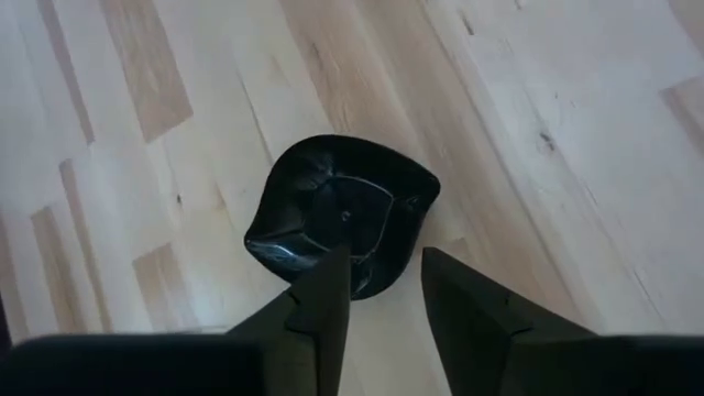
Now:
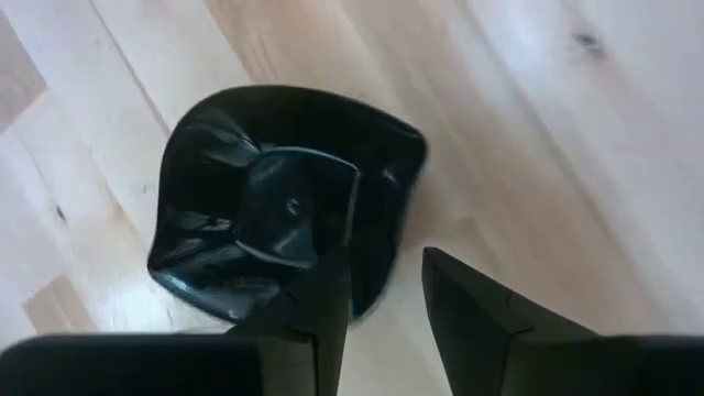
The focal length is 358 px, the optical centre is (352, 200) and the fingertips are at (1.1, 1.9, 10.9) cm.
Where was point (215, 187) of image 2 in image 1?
[301, 195]
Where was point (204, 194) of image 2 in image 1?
[293, 198]
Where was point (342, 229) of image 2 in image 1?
[378, 231]
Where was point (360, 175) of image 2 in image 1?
[393, 200]
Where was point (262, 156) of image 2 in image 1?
[332, 180]
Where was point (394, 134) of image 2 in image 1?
[420, 176]
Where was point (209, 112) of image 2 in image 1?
[308, 149]
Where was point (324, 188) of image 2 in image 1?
[368, 206]
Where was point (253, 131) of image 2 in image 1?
[333, 163]
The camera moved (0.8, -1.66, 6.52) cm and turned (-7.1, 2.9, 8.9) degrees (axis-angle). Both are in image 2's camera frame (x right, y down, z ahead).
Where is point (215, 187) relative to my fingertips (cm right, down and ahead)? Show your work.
Match in image 1: (301, 195)
Lens distortion: small
With the camera's turn undone = (301, 195) rotated by (7.1, -2.9, -8.9) degrees = (278, 160)
Disparity in x = 278 - 215 = 63 px
Pixels from centre = 278 - 352 = -74 px
Depth = (focal length * move right - pixels from centre * move ahead) / disparity = (358 * 0.8 - (-74) * 6.52) / 63 = (286.4 - (-482.48)) / 63 = 768.88 / 63 = 12.2 cm
Right of the camera = (x - centre x) * depth / focal length = (215 - 352) * 12.2 / 358 = -4.7 cm
Down from the camera = (y - centre y) * depth / focal length = (187 - 200) * 12.2 / 358 = -0.4 cm
From the fingertips = (right, down, depth) - fingertips = (-4.7, -0.4, 12.2) - (1.1, 1.9, 10.9) = (-5.8, -2.3, 1.3) cm
Between the fingers? no
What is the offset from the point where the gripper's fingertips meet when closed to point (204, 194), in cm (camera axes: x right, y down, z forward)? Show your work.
Match in image 1: (293, 198)
Lens distortion: small
With the camera's turn undone = (293, 198) rotated by (7.1, -2.9, -8.9) degrees = (271, 164)
Disparity in x = 271 - 204 = 67 px
Pixels from centre = 271 - 352 = -81 px
Depth = (focal length * move right - pixels from centre * move ahead) / disparity = (358 * 0.8 - (-81) * 6.52) / 67 = (286.4 - (-528.12)) / 67 = 814.52 / 67 = 12.2 cm
Right of the camera = (x - centre x) * depth / focal length = (204 - 352) * 12.2 / 358 = -5.0 cm
Down from the camera = (y - centre y) * depth / focal length = (194 - 200) * 12.2 / 358 = -0.2 cm
From the fingertips = (right, down, depth) - fingertips = (-5.0, -0.2, 12.2) - (1.1, 1.9, 10.9) = (-6.1, -2.1, 1.3) cm
Between the fingers? no
